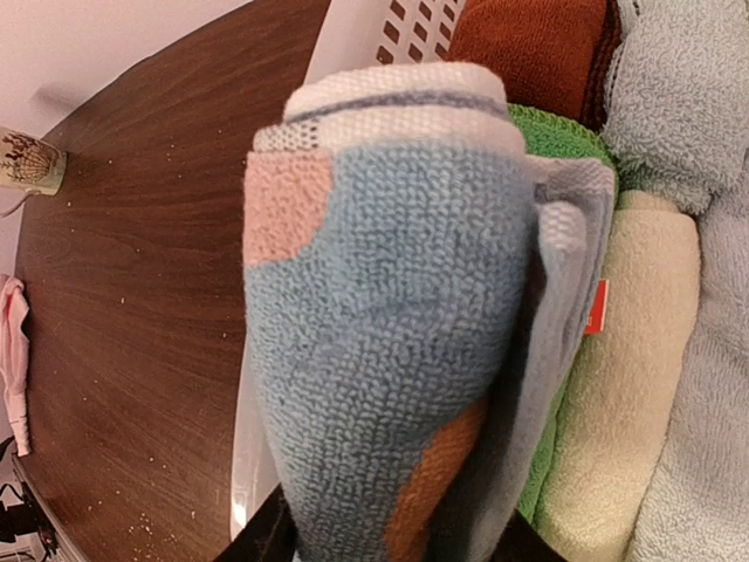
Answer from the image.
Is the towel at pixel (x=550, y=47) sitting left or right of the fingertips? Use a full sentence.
To reach the towel at pixel (x=550, y=47), the hand has to go right.
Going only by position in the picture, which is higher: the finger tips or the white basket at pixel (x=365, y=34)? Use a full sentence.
In the picture, the white basket at pixel (x=365, y=34) appears higher than the finger tips.
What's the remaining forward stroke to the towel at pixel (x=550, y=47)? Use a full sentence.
Moving straight along its axis, the tool tip reaches the level of the towel at pixel (x=550, y=47) after 2.6 in.
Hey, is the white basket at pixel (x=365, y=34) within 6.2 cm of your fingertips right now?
Nope
